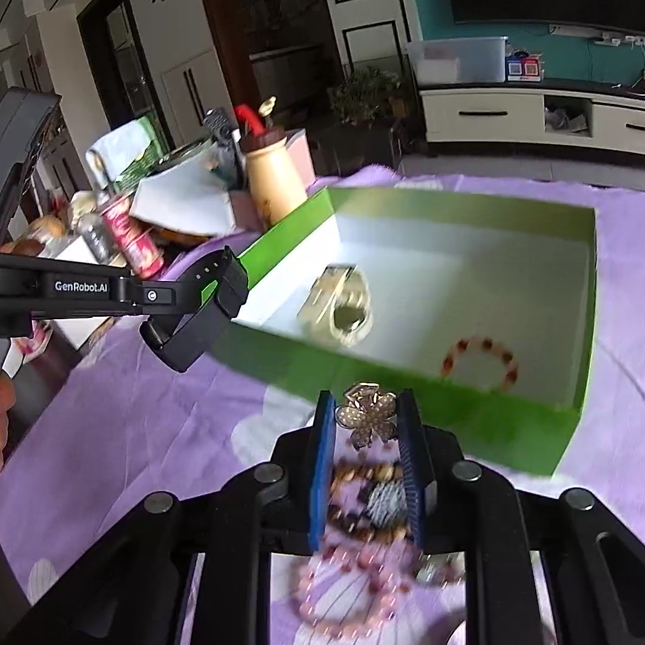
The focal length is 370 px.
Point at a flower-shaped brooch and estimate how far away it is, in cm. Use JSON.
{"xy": [367, 421], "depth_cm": 12.5}
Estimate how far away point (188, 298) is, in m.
0.195
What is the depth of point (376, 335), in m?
0.304
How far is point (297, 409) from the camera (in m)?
0.264
